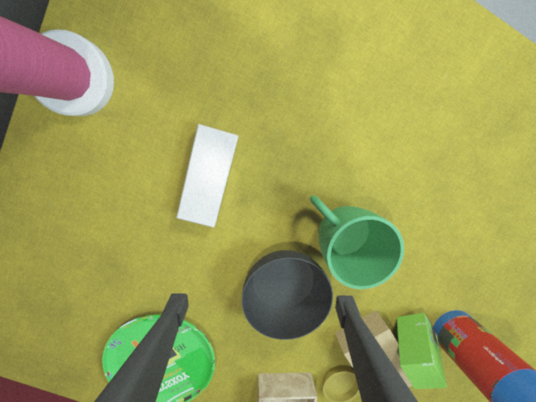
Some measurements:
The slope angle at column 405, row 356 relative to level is 90°.
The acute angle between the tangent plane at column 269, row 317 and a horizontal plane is 70°.
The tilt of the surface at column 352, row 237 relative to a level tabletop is 0°.
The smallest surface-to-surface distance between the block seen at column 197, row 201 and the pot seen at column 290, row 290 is 7.3 cm.
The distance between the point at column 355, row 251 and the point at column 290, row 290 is 11.1 cm.
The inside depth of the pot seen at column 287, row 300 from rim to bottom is 5.0 cm.
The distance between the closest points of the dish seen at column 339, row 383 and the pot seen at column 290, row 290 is 11.9 cm.
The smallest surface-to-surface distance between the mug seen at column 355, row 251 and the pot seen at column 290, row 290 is 0.9 cm.
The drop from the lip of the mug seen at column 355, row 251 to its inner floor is 7.5 cm.
